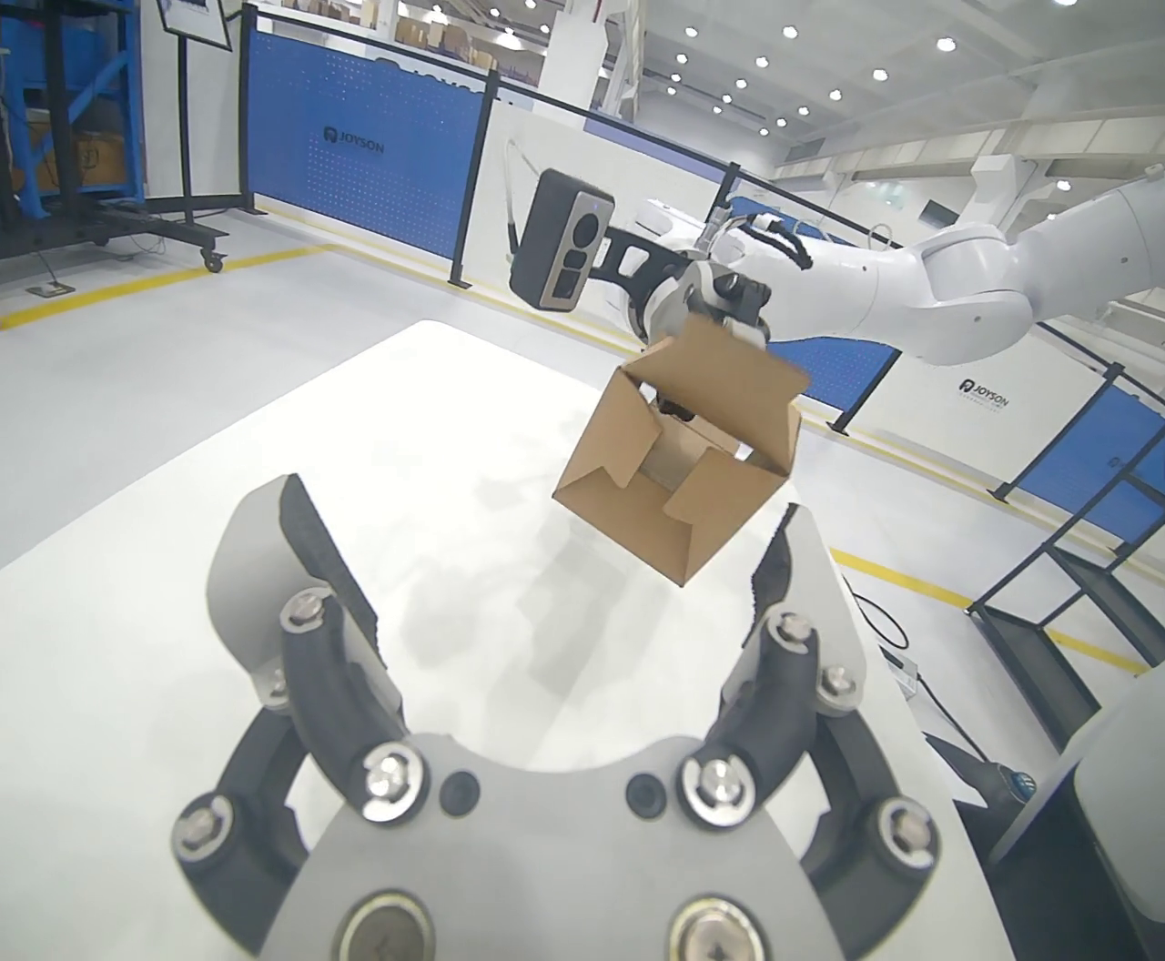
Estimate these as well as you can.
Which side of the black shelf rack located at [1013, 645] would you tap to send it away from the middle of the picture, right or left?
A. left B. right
A
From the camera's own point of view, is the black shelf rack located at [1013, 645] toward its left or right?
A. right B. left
A
